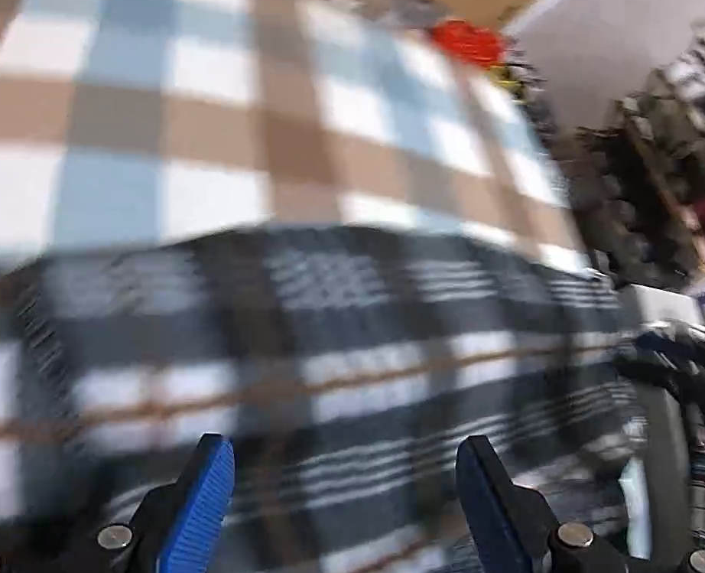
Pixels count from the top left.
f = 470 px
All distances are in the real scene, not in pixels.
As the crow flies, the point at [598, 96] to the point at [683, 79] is 0.56 m.
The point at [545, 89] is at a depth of 1.91 m.
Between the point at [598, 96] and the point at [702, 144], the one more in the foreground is the point at [702, 144].
